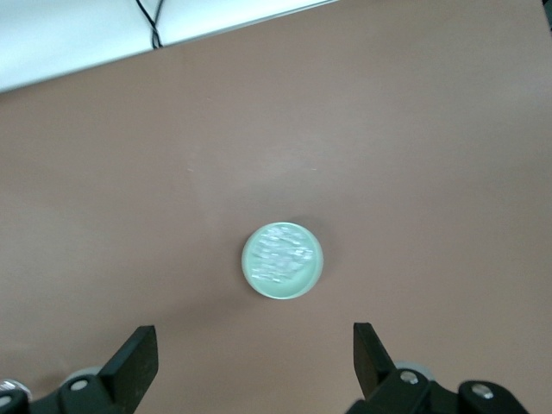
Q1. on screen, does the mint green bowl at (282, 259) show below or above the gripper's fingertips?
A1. Above.

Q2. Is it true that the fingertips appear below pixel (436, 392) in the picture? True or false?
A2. False.

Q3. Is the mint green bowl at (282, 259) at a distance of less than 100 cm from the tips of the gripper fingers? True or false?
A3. True.

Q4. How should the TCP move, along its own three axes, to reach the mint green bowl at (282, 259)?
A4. Right 2.3 cm; down 8.2 cm; forward 42.9 cm.

